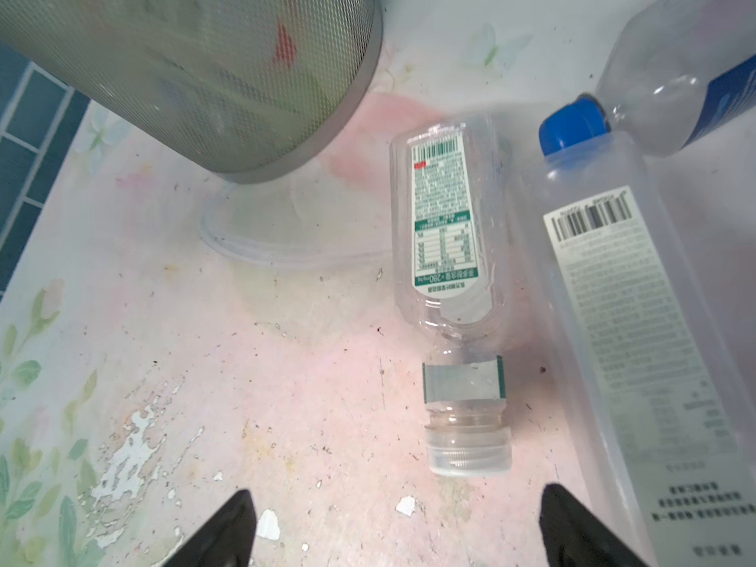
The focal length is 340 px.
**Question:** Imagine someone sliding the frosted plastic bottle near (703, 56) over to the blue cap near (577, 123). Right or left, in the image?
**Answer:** left

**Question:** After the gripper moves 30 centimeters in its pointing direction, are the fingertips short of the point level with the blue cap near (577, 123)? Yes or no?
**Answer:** No

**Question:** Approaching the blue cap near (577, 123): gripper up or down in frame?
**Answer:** up

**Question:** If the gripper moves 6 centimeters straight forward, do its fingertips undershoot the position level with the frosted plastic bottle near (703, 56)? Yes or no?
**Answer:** Yes

